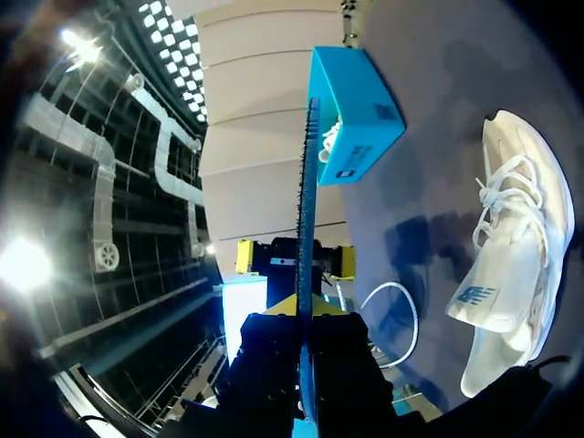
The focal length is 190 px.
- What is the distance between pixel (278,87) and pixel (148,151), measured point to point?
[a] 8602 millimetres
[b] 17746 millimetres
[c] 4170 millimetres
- [c] 4170 millimetres
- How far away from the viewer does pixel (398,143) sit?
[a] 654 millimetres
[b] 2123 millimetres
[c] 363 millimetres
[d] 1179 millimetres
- [c] 363 millimetres
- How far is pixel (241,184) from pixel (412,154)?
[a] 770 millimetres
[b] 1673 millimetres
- [b] 1673 millimetres
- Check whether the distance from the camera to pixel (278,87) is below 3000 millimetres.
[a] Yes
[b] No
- [a] Yes
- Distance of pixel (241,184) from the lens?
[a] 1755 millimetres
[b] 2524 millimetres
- [a] 1755 millimetres
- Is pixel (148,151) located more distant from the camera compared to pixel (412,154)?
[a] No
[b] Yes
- [b] Yes
